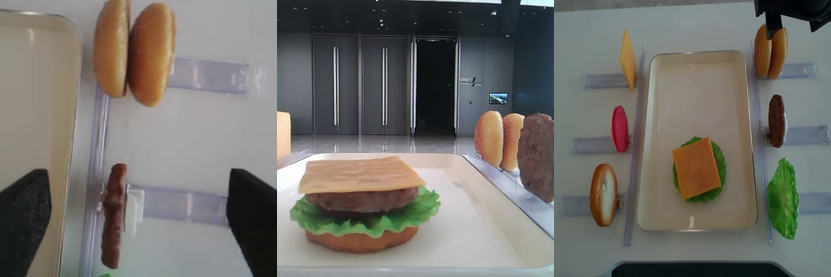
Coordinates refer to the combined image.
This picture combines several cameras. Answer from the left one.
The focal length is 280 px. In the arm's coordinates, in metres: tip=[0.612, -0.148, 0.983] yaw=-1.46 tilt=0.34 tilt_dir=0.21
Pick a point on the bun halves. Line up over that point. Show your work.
Bun halves: at (132, 52)
Going straight down, the gripper lands at: (143, 144)
Error right in the image: about -0.010 m
Error up in the image: about 0.085 m
Image right, in the arm's axes = (cos(yaw), sin(yaw)) = (cos(-1.46), sin(-1.46)) = (0.111, -0.994)
Image up, in the arm's axes = (-sin(yaw), cos(yaw)) = (0.994, 0.111)
Move = error right * image right + error up * image up = -0.010 * (0.111, -0.994) + 0.085 * (0.994, 0.111) = (0.083, 0.019) m
Goal = tip + move = (0.612, -0.148) + (0.083, 0.019) = (0.695, -0.129) m
Distance to move = sqrt(0.083^2 + 0.019^2) = 0.085 m
Already lined up (within 0.02 m)? 0.085 >= 0.02, so no
